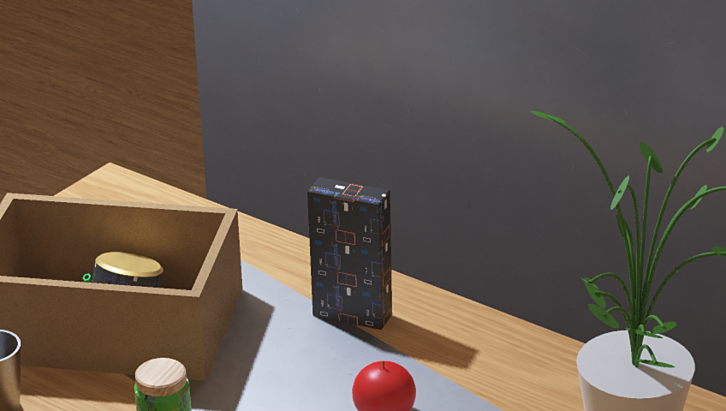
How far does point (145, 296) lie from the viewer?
2350 mm

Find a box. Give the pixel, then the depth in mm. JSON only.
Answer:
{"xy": [350, 253], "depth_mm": 2440}

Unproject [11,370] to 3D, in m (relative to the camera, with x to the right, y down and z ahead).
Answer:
(-0.404, 0.190, 2.314)

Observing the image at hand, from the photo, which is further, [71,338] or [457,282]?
[457,282]

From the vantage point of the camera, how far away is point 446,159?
108.22 inches

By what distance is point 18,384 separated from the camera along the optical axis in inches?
92.11

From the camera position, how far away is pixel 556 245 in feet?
8.838

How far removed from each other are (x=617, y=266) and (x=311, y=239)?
1.455 feet

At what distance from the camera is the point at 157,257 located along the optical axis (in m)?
2.549

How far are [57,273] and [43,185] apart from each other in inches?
78.01

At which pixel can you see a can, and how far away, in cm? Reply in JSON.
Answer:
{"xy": [127, 270], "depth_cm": 246.8}

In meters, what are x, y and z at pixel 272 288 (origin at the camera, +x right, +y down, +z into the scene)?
(-0.115, 0.106, 2.568)

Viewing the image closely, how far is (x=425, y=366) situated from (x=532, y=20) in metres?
0.471

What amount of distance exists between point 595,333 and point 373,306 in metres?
0.397

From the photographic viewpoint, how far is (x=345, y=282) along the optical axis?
2.466 meters

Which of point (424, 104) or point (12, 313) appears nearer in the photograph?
point (12, 313)

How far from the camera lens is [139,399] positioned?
7.312 ft

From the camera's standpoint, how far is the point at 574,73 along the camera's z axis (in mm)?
2547

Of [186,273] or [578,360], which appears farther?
[186,273]
